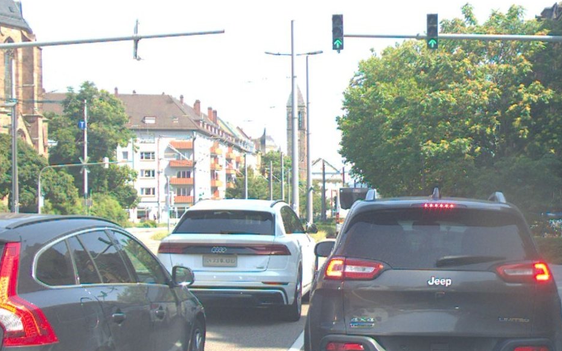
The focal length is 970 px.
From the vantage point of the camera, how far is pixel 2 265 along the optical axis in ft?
16.6

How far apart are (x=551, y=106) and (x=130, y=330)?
63.5m

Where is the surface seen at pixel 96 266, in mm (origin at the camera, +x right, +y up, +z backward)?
(-1081, -519, -5957)

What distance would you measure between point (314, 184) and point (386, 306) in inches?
1920

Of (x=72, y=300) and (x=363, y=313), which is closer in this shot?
(x=72, y=300)

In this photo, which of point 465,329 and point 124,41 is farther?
point 124,41

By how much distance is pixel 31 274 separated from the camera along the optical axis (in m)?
5.17

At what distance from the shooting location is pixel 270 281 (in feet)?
42.8

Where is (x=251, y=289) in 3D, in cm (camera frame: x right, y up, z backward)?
(-38, -144, -1298)

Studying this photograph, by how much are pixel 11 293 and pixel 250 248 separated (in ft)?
26.8

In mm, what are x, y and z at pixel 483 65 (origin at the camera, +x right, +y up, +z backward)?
(13353, 6984, -63854)

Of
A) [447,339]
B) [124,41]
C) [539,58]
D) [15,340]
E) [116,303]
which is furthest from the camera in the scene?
[539,58]

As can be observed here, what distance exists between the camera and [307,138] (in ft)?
181

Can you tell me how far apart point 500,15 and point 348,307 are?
64308 millimetres

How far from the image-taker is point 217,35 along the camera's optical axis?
2359 cm

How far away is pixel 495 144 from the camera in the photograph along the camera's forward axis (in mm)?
66049

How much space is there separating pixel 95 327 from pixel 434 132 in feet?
200

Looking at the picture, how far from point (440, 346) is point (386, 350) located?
1.16 feet

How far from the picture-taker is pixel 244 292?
42.4 ft

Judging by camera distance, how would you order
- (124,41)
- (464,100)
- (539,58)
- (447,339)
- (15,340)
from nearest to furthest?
(15,340), (447,339), (124,41), (464,100), (539,58)

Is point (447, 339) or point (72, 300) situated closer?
point (72, 300)

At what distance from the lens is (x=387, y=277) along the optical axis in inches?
246

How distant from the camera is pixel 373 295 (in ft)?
20.6
